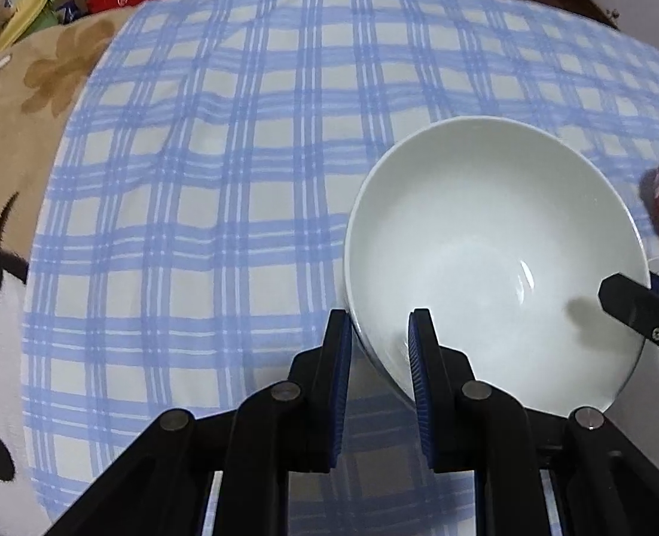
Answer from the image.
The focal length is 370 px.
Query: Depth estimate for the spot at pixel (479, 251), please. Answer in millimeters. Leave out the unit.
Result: 174
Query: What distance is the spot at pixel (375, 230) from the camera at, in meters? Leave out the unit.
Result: 0.145
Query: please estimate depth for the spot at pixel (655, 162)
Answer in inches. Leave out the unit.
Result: 9.5
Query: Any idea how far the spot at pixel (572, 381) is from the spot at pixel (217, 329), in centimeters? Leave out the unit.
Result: 18.2
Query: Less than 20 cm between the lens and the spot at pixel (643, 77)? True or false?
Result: False
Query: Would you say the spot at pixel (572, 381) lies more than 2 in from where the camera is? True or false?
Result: True
